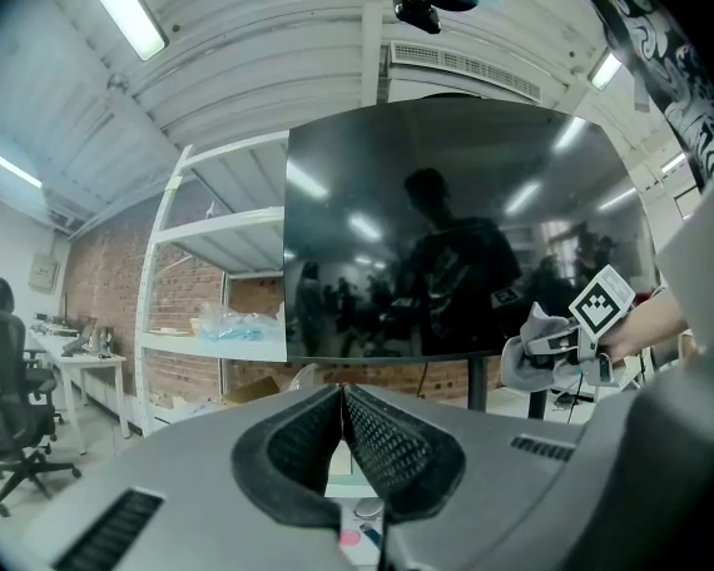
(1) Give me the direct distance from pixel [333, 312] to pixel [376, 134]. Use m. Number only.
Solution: 0.501
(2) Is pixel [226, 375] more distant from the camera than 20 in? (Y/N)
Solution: Y
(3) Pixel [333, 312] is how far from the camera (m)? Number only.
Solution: 0.415
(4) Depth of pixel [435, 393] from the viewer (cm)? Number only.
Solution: 107.1
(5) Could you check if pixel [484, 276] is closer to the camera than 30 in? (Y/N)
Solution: Y
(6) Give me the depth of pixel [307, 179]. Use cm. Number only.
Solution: 47.3
